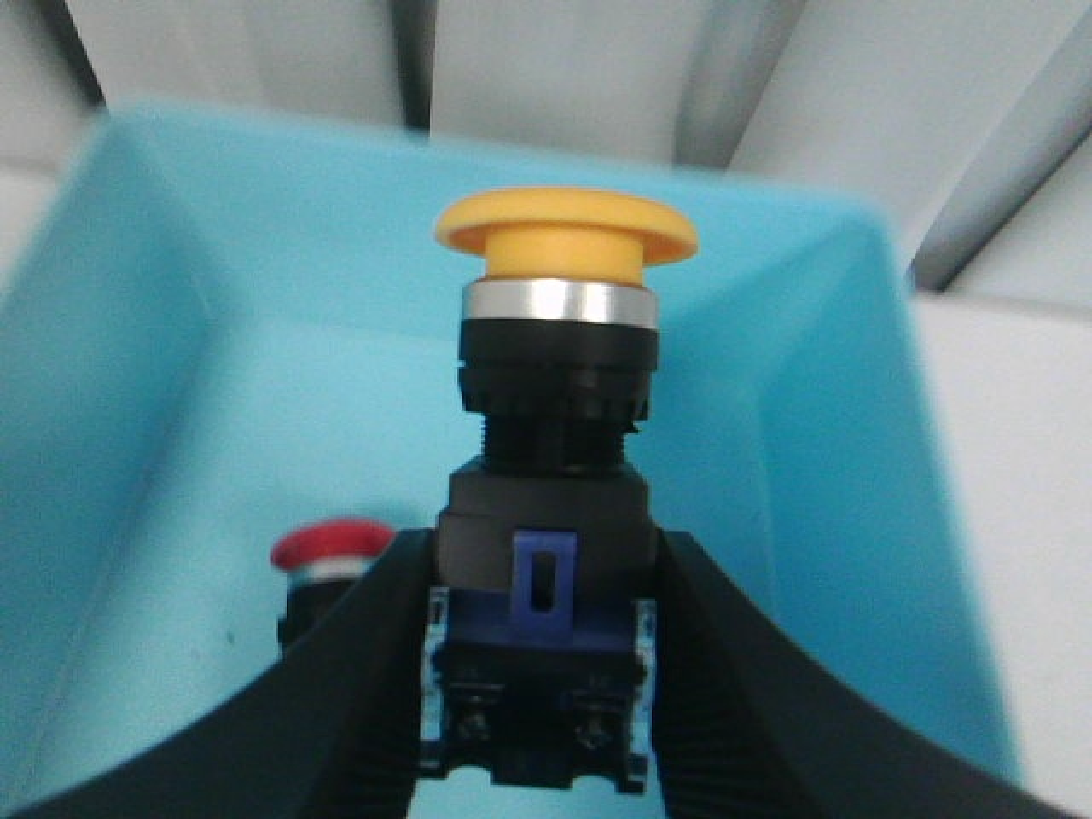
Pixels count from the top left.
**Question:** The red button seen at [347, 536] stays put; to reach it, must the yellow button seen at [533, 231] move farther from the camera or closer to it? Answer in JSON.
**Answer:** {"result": "farther"}

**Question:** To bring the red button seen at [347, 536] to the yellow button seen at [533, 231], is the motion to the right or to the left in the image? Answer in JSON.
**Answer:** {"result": "right"}

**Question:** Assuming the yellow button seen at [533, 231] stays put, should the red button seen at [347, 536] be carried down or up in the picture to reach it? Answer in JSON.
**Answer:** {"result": "up"}

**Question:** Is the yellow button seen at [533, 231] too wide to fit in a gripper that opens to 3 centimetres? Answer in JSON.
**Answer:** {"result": false}

